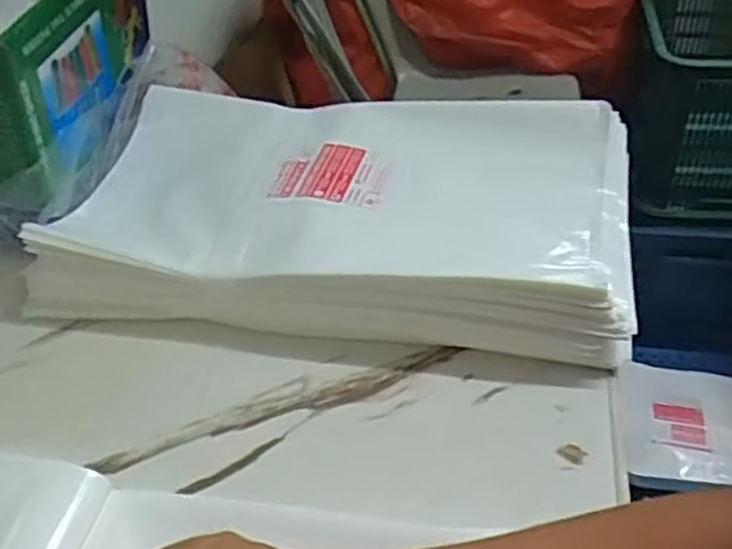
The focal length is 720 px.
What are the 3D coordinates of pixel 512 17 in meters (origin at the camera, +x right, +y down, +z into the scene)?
(0.262, -0.459, 1.291)

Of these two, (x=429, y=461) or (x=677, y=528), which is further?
(x=429, y=461)

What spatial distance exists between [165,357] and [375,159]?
244 millimetres

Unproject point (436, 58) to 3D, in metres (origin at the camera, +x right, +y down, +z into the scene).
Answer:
(0.134, -0.410, 1.373)

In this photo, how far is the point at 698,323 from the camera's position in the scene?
1.382 meters

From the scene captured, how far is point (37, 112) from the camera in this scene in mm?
603

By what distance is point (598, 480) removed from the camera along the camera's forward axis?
1.533ft

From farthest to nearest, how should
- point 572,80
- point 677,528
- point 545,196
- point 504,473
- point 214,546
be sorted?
point 572,80 > point 545,196 > point 504,473 > point 214,546 > point 677,528

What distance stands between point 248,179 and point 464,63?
0.845 metres

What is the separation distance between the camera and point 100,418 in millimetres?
570

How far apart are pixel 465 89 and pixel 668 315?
58.5 cm

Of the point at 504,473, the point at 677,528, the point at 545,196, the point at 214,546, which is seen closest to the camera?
the point at 677,528

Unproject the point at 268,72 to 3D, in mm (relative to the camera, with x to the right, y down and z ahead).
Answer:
(-204, -423, 1522)

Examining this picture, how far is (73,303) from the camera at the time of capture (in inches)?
23.80

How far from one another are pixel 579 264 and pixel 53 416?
1.375 ft

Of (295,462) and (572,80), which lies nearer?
(295,462)

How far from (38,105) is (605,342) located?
487 mm

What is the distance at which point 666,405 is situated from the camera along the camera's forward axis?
1251 mm

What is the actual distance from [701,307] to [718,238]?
18.3cm

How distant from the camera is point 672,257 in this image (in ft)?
4.231

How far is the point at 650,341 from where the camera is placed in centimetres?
141.3

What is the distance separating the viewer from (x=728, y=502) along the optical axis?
32.7cm

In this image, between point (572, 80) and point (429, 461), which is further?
point (572, 80)
